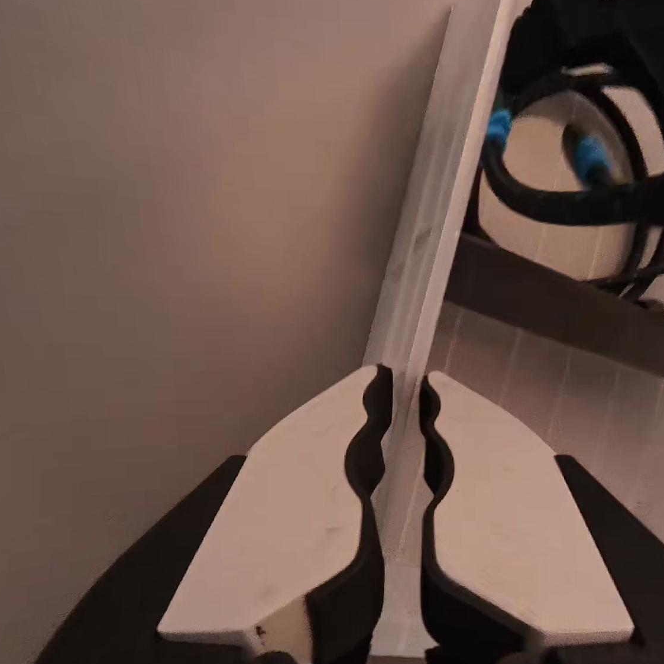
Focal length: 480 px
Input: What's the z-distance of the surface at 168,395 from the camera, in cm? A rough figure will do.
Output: Roughly 21 cm.
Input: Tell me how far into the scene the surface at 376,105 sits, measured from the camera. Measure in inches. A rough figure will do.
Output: Roughly 9 in.
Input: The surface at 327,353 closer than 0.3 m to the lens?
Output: Yep.
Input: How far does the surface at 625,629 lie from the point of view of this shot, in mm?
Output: Roughly 53 mm.
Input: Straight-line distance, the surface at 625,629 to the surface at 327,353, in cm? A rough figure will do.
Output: Roughly 17 cm.
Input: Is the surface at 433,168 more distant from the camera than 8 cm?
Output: Yep.
